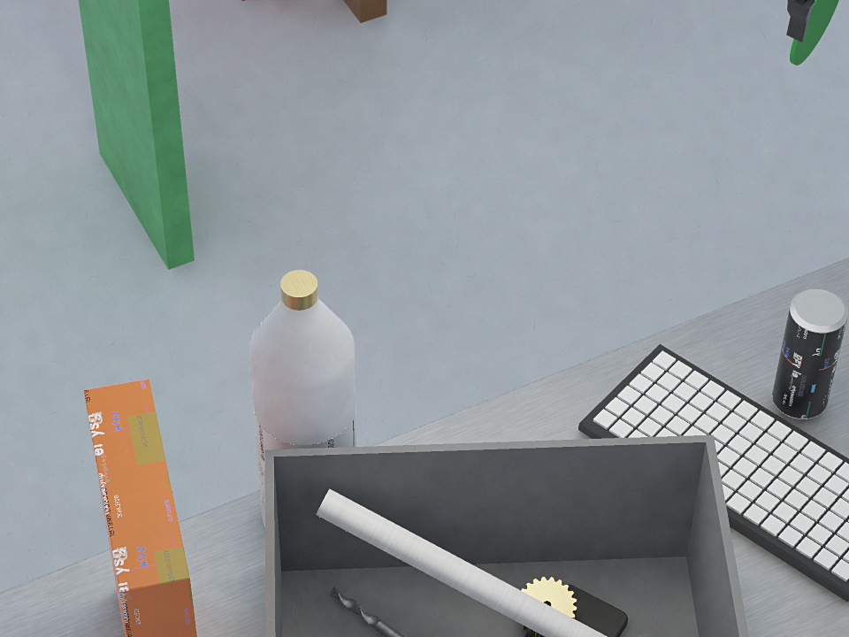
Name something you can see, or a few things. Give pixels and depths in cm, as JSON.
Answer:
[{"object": "can", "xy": [809, 353], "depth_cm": 202.5}, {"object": "keyboard", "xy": [756, 460], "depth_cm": 204.7}]

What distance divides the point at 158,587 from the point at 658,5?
223.9cm

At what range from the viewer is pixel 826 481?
80.13 inches

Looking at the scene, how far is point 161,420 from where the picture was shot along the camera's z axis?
3.077m

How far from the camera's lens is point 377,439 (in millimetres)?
3060

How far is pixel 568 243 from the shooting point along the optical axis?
10.860 feet

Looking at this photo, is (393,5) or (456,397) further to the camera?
(393,5)

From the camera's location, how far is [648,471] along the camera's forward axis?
189.2 centimetres

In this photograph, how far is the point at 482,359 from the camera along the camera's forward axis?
3.158m

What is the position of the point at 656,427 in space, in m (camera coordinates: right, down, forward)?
(0.218, 0.103, 2.071)

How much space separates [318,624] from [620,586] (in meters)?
0.271

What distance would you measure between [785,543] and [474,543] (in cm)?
28.3

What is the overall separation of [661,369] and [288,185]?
53.65 inches

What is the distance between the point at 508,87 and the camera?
3.536 metres

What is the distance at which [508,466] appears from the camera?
1.877 m

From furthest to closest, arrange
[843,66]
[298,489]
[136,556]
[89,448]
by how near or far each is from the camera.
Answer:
[843,66] > [89,448] > [298,489] > [136,556]

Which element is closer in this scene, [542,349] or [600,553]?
[600,553]

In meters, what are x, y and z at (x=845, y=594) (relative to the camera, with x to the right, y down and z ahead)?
(0.373, 0.244, 1.957)
